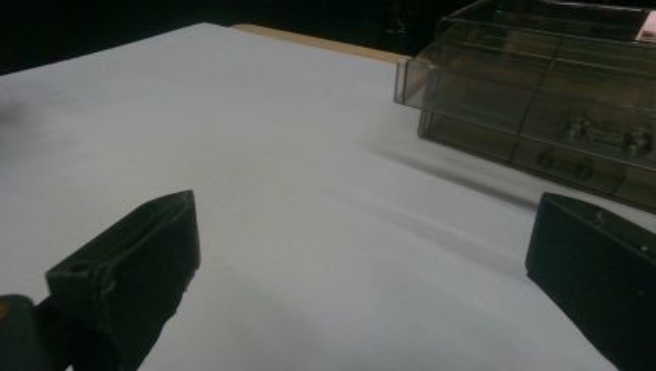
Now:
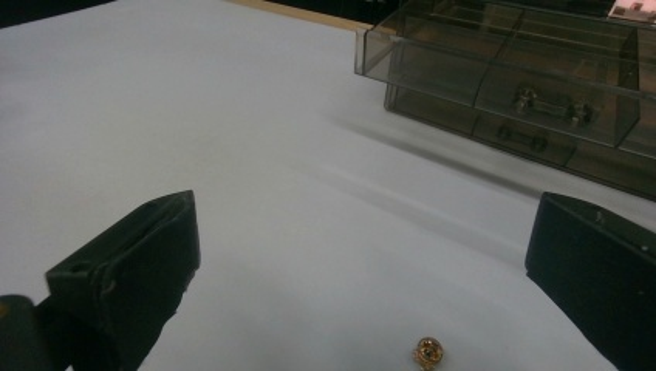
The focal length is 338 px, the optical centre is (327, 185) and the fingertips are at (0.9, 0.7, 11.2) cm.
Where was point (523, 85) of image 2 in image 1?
[574, 113]
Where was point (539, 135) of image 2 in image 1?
[584, 162]
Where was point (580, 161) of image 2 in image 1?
[631, 190]
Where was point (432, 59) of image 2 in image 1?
[467, 87]
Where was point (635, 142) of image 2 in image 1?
out of view
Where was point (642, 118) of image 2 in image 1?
out of view
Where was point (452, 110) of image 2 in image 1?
[488, 137]
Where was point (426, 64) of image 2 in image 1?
[461, 91]
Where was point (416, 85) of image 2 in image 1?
[452, 112]
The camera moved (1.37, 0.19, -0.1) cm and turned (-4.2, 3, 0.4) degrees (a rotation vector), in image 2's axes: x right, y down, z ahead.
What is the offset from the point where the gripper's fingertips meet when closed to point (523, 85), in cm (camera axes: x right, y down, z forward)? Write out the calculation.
Match in image 1: (574, 113)
Lens distortion: small
Corrected for the turn = (574, 113) rotated by (4.2, -3, -0.4) degrees = (551, 88)
Parallax in x = 551 - 523 = 28 px
Pixels from centre = 551 - 327 = 224 px
Depth = (focal length × move right - pixels from centre × move ahead) / parallax = (338 × 1.37 - 224 × (-0.1)) / 28 = (463.06 - (-22.4)) / 28 = 485.46 / 28 = 17.3 cm
Right of the camera ≈ 10.2 cm
Down from the camera ≈ -5.2 cm
From the fingertips = (right, down, depth) - fingertips = (10.2, -5.2, 17.3) - (0.9, 0.7, 11.2) = (9.3, -5.9, 6.1) cm
Between the fingers? no
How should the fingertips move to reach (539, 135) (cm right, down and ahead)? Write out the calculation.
Match in image 1: (584, 162)
Lens distortion: small
Corrected for the turn = (584, 162) rotated by (4.2, -3, -0.4) degrees = (559, 137)
Parallax in x = 559 - 539 = 20 px
Pixels from centre = 559 - 327 = 232 px
Depth = (focal length × move right - pixels from centre × move ahead) / parallax = (338 × 1.37 - 232 × (-0.1)) / 20 = (463.06 - (-23.2)) / 20 = 486.26 / 20 = 24.3 cm
Right of the camera ≈ 15.4 cm
Down from the camera ≈ -3.6 cm
From the fingertips = (right, down, depth) - fingertips = (15.4, -3.6, 24.3) - (0.9, 0.7, 11.2) = (14.5, -4.3, 13.1) cm
Between the fingers? no
